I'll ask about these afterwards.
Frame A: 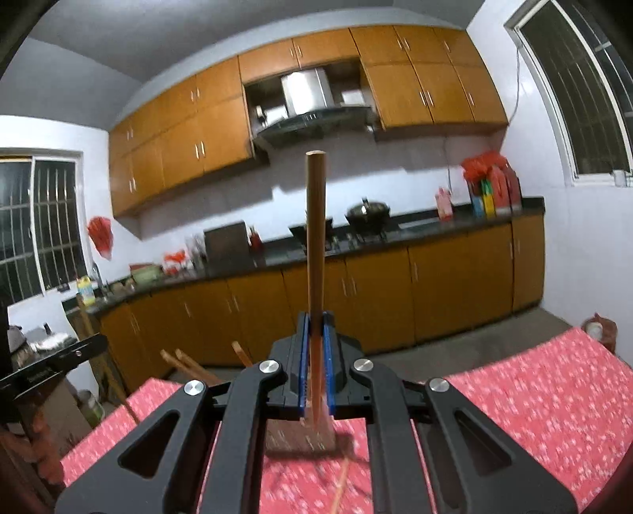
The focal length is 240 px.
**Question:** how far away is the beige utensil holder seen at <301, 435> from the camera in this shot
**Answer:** It's roughly 0.29 m from the lens.

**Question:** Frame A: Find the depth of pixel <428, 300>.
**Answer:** About 1.42 m from the camera.

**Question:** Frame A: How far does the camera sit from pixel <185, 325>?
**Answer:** It's 1.65 m away.

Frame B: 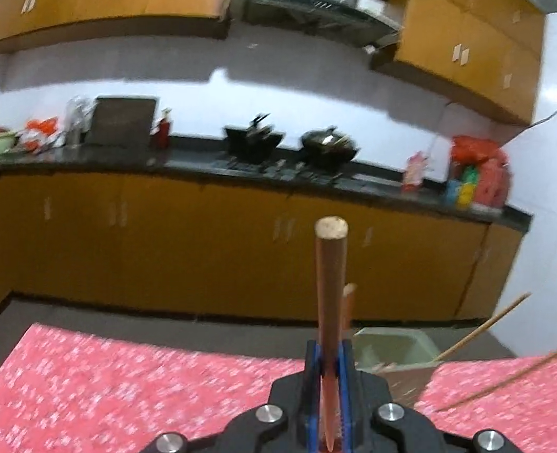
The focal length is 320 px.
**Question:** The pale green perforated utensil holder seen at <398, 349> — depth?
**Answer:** Maybe 0.35 m.

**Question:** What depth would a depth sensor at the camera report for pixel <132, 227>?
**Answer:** About 1.38 m from the camera.

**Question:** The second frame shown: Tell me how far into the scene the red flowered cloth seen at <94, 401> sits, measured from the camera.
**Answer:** Roughly 0.33 m from the viewpoint.

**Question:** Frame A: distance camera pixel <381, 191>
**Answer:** 1.89 m or so.

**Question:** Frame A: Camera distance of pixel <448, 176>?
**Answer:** Pixel <448, 176> sits about 1.79 m away.

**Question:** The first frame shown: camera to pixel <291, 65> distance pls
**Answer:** I'd say 1.42 m.

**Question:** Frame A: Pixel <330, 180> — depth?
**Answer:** About 1.92 m.

